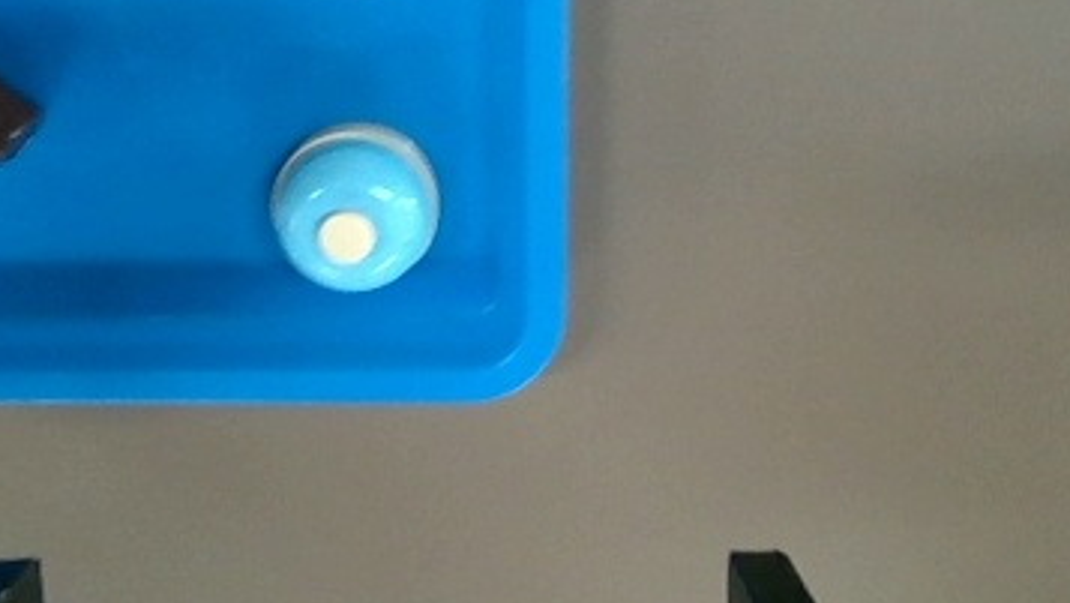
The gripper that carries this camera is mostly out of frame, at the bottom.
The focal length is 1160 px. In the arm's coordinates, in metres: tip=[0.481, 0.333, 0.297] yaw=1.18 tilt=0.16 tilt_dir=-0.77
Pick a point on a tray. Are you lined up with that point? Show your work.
Tray: pixel (106, 268)
Where the gripper would land: (473, 106)
Error right in the image ≈ -0.151 m
Error up in the image ≈ -0.067 m
Image right, in the arm's axes = (cos(yaw), sin(yaw)) = (cos(1.18), sin(1.18)) = (0.381, 0.925)
Image up, in the arm's axes = (-sin(yaw), cos(yaw)) = (-0.925, 0.381)
Move = error right × image right + error up × image up = -0.151 × (0.381, 0.925) + (-0.067) × (-0.925, 0.381) = (0.004, -0.165) m
New position = tip + move = (0.481, 0.333) + (0.004, -0.165) = (0.485, 0.168) m
Distance to move = √(0.004² + (-0.165)²) = 0.165 m
Lined up (within 0.02 m)? 0.165 ≥ 0.02, so no
